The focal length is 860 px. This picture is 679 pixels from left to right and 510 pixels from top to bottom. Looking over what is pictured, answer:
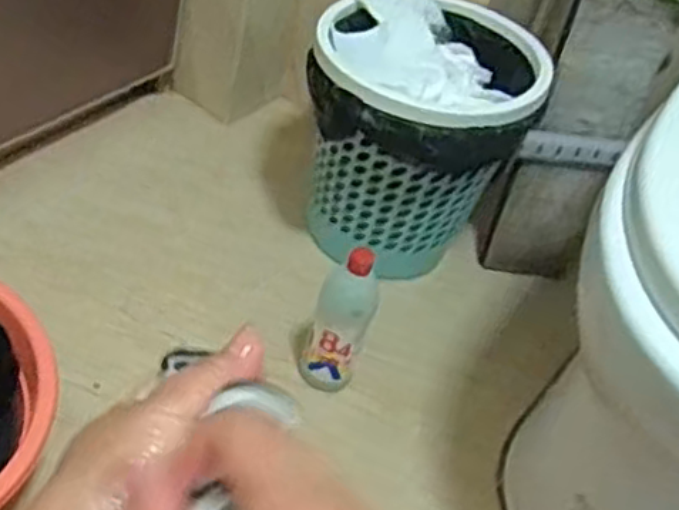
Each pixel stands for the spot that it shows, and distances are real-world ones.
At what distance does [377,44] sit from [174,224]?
0.36 metres

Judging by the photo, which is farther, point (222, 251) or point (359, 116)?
point (222, 251)

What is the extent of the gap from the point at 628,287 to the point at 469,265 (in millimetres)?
552

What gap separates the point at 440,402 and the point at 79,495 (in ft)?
2.56

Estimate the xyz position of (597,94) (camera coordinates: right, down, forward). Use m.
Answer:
(0.283, -0.185, 1.064)

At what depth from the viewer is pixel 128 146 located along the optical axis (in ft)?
4.02

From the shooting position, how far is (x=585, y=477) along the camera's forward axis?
34.19 inches

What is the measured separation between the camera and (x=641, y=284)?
0.66m

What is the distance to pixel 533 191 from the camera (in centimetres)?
114.9

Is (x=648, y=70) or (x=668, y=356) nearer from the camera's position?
(x=668, y=356)

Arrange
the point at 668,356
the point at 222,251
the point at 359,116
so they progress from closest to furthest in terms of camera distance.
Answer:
the point at 668,356, the point at 359,116, the point at 222,251

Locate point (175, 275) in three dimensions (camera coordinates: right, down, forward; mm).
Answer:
(-214, 26, 1105)

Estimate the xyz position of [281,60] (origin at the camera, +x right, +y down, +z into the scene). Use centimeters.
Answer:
(-9.3, -29.9, 132.1)

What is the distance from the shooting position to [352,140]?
100.8 cm

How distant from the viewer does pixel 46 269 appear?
3.443ft

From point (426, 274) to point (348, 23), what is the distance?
342 mm

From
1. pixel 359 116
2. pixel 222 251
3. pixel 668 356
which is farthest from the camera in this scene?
pixel 222 251

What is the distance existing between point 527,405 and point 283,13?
0.62 m

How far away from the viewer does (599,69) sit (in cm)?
104.6

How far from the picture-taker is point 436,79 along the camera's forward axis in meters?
1.03

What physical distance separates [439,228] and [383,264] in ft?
0.26

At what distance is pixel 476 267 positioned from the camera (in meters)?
1.21

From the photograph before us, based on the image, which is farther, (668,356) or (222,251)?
(222,251)
